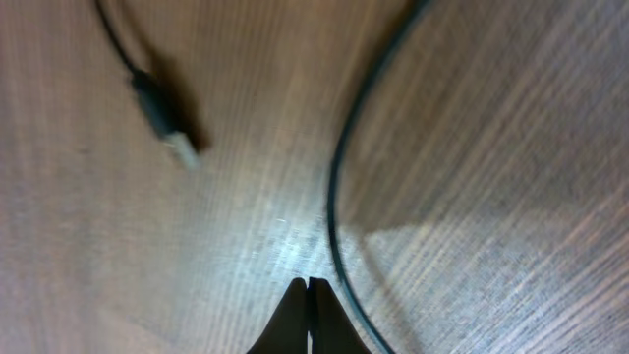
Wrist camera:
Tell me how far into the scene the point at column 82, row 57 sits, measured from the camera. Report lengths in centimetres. 11.4 centimetres
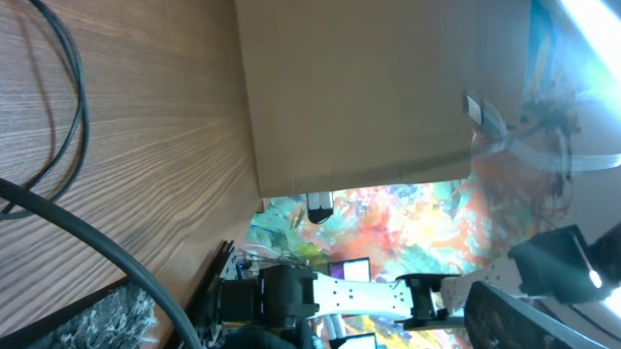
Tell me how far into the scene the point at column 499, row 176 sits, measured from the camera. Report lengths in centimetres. 239.9 centimetres
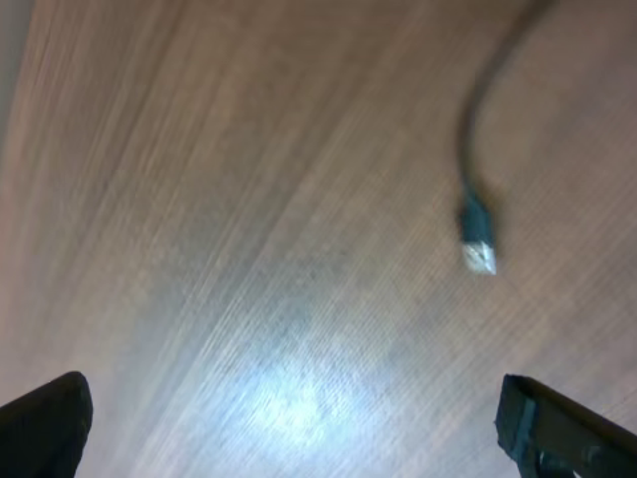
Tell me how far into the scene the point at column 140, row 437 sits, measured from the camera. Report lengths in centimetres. 32.2 centimetres
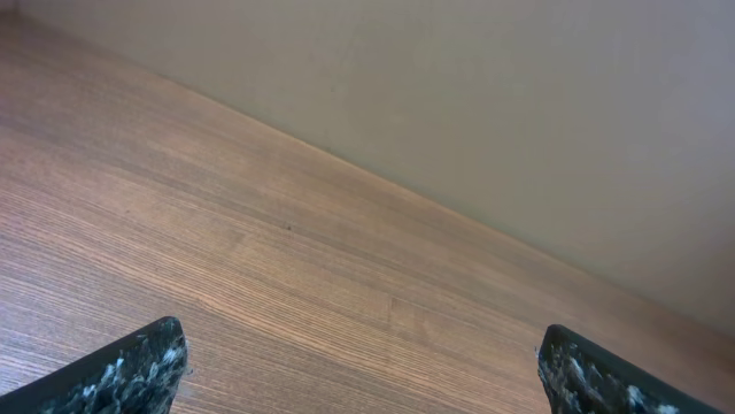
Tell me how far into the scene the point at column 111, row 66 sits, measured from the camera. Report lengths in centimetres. 53.2 centimetres
